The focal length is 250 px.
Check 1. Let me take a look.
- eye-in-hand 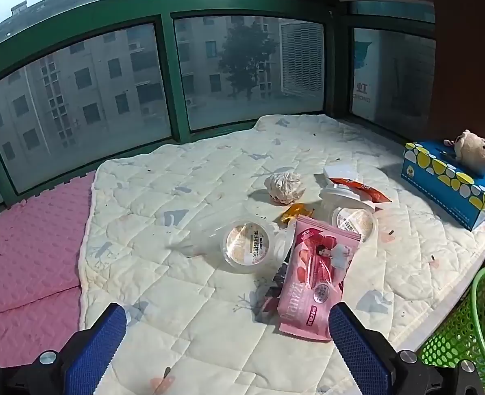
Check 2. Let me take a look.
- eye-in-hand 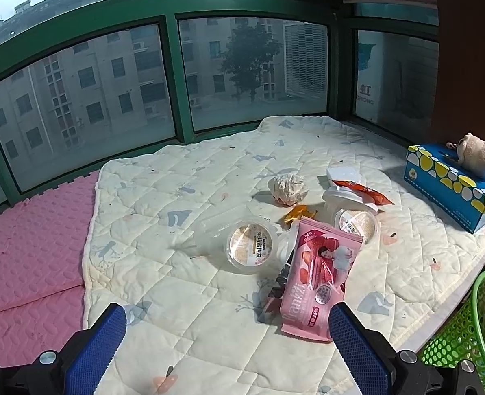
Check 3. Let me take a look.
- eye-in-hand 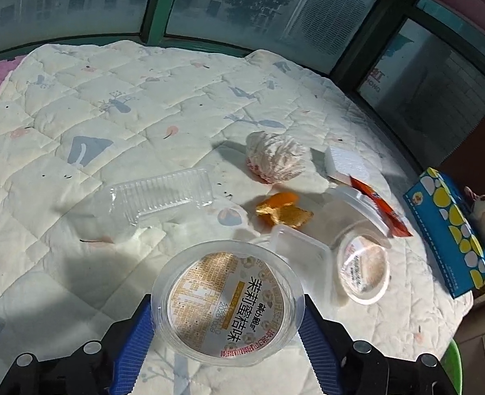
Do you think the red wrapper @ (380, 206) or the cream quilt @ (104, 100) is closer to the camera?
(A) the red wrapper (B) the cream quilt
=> A
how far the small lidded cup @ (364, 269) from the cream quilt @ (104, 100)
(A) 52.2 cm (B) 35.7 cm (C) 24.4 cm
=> B
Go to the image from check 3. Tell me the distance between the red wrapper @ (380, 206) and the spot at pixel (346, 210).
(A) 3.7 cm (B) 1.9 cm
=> A
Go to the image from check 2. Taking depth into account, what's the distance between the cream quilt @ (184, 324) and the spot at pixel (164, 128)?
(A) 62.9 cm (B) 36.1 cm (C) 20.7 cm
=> A
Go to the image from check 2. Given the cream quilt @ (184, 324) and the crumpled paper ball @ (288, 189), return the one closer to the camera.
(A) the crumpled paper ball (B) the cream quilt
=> B
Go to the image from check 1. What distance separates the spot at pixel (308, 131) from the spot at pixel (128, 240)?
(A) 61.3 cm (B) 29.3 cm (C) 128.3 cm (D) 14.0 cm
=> A
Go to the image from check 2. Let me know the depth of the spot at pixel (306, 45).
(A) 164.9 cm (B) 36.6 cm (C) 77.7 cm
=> C
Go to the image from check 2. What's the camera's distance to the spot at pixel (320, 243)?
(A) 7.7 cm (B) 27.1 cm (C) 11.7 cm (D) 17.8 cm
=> B
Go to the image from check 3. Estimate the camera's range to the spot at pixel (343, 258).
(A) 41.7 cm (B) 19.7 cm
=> B
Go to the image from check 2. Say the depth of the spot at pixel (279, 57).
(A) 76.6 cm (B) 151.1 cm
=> A
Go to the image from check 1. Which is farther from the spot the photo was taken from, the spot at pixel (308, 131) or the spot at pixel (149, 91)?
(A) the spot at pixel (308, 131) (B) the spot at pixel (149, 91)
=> A
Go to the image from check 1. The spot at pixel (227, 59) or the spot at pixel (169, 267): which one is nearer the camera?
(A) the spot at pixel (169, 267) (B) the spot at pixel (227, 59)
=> A
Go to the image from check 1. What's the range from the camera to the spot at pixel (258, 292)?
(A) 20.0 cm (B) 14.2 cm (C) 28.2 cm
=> C
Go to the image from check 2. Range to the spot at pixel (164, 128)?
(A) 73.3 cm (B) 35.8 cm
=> A
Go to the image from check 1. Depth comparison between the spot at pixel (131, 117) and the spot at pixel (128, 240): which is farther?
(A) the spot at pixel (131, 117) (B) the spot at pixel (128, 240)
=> A
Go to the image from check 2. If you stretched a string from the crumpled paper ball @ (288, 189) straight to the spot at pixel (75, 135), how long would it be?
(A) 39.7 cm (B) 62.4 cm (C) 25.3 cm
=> B
